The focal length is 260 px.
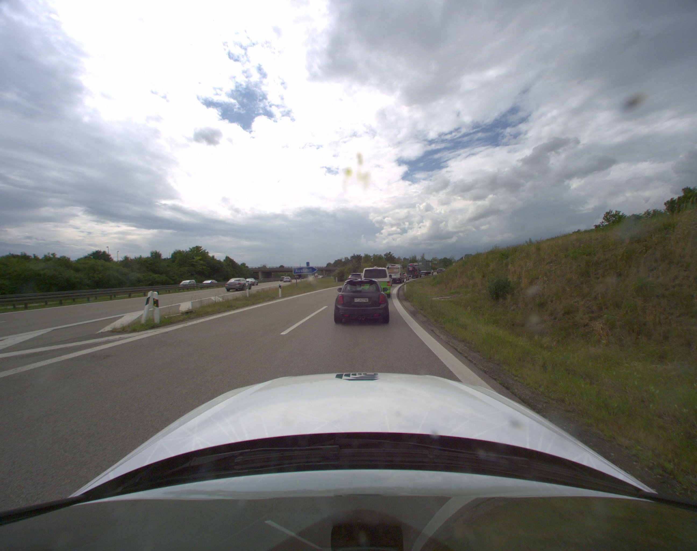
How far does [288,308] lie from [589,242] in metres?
13.2

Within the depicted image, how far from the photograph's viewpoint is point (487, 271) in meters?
16.8

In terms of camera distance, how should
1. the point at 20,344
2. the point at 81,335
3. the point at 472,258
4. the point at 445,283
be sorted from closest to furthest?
1. the point at 20,344
2. the point at 81,335
3. the point at 445,283
4. the point at 472,258

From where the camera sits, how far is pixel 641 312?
6120 millimetres

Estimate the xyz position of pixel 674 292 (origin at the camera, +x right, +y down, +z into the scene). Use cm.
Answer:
(731, 42, 594)

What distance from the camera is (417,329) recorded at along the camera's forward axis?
7070 millimetres

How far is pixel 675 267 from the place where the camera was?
661 cm

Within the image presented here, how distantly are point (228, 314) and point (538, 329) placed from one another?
10973mm

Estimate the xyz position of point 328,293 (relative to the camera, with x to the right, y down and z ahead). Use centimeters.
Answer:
(-199, 155, 2049)

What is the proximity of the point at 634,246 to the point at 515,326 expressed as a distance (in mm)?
4711

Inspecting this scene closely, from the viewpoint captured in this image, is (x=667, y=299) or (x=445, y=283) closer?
(x=667, y=299)

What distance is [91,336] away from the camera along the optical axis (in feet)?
22.7

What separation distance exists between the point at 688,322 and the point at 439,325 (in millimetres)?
4887

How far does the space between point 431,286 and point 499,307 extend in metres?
16.6

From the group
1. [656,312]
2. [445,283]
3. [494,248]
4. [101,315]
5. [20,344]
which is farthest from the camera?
[445,283]

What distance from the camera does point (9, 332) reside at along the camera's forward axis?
777 cm

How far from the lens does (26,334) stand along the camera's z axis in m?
7.44

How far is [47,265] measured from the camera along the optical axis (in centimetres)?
3703

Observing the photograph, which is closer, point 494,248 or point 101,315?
point 101,315

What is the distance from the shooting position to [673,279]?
6380mm

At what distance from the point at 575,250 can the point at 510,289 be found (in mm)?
2887

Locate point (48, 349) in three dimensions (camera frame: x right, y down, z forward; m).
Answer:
(-6.71, 1.63, 5.73)
